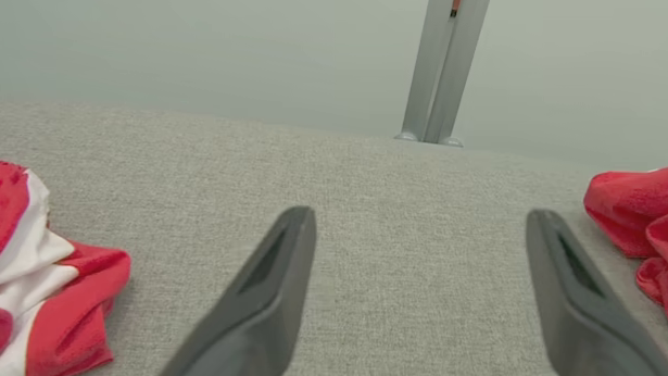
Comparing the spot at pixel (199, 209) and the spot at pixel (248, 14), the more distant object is the spot at pixel (248, 14).
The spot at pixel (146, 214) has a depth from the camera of 310 millimetres.
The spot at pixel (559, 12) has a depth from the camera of 683 millimetres.
